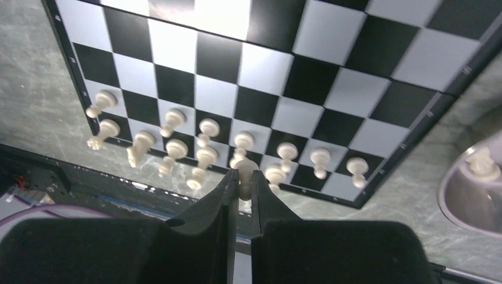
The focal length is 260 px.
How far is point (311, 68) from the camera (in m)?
0.165
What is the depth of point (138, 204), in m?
0.376
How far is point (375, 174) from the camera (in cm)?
21.9
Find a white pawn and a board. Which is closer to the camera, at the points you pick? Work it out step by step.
White pawn: at (105, 99), depth ≈ 21.2 cm
Board: at (337, 75), depth ≈ 16.5 cm
Depths: 16.5 < 21.2
Answer: board
